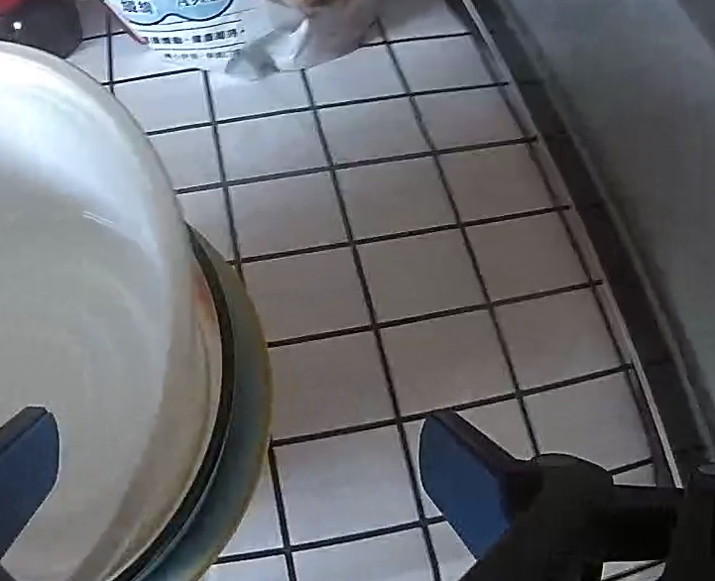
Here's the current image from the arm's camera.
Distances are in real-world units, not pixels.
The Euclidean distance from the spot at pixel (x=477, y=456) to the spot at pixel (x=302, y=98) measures 0.264 m.
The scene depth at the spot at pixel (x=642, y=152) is 0.247 m.
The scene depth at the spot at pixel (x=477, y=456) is 0.105 m.
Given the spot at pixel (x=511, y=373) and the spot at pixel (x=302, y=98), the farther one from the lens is the spot at pixel (x=302, y=98).
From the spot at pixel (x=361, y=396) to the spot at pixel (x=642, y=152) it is 0.133 m.
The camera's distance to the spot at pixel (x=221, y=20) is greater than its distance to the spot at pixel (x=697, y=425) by 0.078 m.
